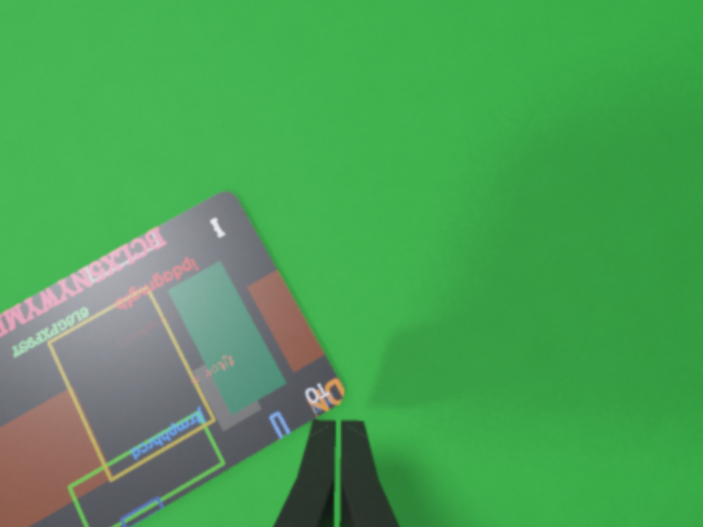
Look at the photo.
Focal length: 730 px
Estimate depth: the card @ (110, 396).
6.1 inches.
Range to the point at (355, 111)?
6.6 inches.
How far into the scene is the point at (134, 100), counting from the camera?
6.7 inches.
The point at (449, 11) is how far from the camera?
6.8 inches.
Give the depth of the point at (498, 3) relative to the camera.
6.8 inches.
